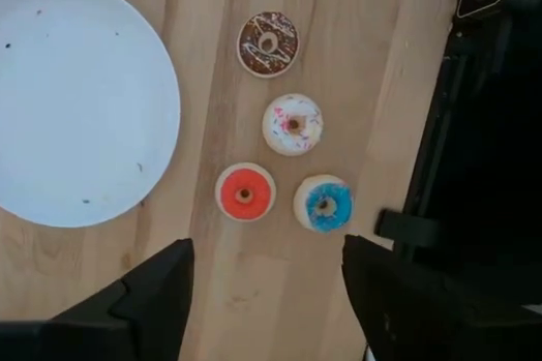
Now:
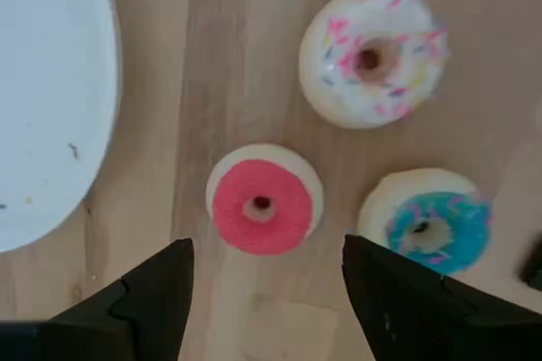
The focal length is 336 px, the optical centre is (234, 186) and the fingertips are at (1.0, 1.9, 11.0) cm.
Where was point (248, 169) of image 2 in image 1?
[239, 173]
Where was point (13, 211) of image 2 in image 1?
[94, 204]
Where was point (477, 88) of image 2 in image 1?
[341, 138]
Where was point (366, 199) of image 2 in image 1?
[297, 190]
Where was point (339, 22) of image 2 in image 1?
[279, 108]
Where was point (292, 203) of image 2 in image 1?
[260, 191]
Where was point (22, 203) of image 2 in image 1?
[101, 199]
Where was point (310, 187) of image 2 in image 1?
[270, 183]
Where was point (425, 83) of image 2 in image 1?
[316, 134]
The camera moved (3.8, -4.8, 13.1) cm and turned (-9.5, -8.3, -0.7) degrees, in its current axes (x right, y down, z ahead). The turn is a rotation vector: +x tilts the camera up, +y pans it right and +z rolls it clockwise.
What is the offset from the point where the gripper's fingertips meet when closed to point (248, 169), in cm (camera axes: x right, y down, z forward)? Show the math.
In image 1: (239, 173)
Lens distortion: small
Without the rotation = (239, 173) rotated by (9.5, 8.3, 0.7) degrees = (289, 116)
Parallax in y = 116 − 169 = -53 px
Pixels from centre = 116 − 186 = -70 px
Depth = (focal length × move down − pixels from centre × move ahead) / parallax = (336 × (-4.8) − (-70) × 13.1) / (-53) = (-1612.8 − (-917)) / (-53) = -695.8 / (-53) = 13.1 cm
Right of the camera = (x − centre x) × depth / focal length = (248 − 234) × 13.1 / 336 = 0.5 cm
Down from the camera = (y − centre y) × depth / focal length = (169 − 186) × 13.1 / 336 = -0.7 cm
From the fingertips = (right, down, depth) − fingertips = (0.5, -0.7, 13.1) − (1.0, 1.9, 11.0) = (-0.5, -2.6, 2.1) cm
Between the fingers? no
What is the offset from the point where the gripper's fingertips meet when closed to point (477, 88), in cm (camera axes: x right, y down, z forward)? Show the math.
In image 1: (341, 138)
Lens distortion: small
Without the rotation = (341, 138) rotated by (9.5, 8.3, 0.7) degrees = (404, 76)
Parallax in x = 404 − 477 = -73 px
Pixels from centre = 404 − 234 = 170 px
Depth = (focal length × move right − pixels from centre × move ahead) / parallax = (336 × 3.8 − 170 × 13.1) / (-73) = (1276.8 − 2227) / (-73) = -950.2 / (-73) = 13.0 cm
Right of the camera = (x − centre x) × depth / focal length = (477 − 234) × 13.0 / 336 = 9.4 cm
Down from the camera = (y − centre y) × depth / focal length = (88 − 186) × 13.0 / 336 = -3.8 cm
From the fingertips = (right, down, depth) − fingertips = (9.4, -3.8, 13.0) − (1.0, 1.9, 11.0) = (8.4, -5.7, 2.0) cm
Between the fingers? no
